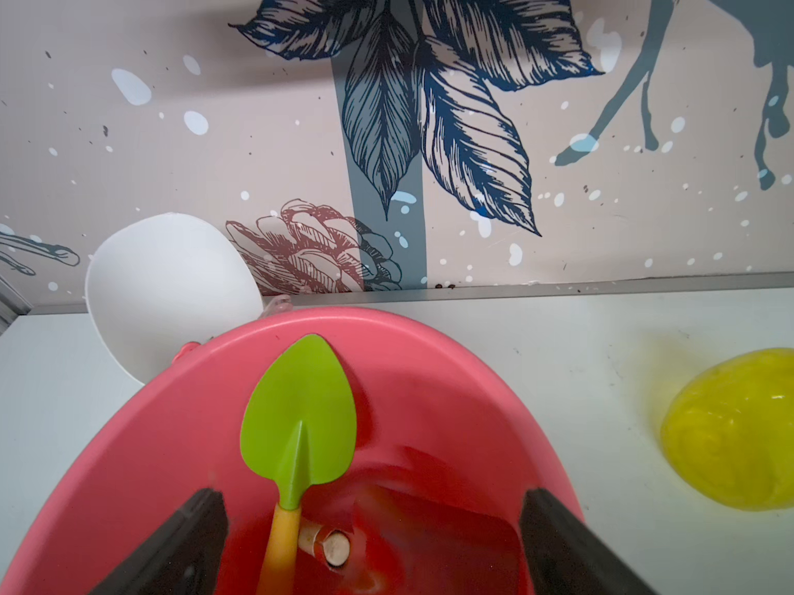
- If the green spade near (301, 414) and the red shovel near (434, 537) swapped places, would the green spade near (301, 414) end up farther left in the picture?
(A) yes (B) no
- B
- If I rotate the picture 270 degrees clockwise, is the gripper below or above the green spade near (301, 414)?
(A) above (B) below
- A
- Counting pixel rows from the top of the image, which of the green spade near (301, 414) or the red shovel near (434, 537) has the higher row index?
(A) the red shovel (B) the green spade
- A
- If this photo were turned upside down, which would then appear higher in it: the red shovel near (434, 537) or the green spade near (301, 414)?
(A) the green spade (B) the red shovel
- B
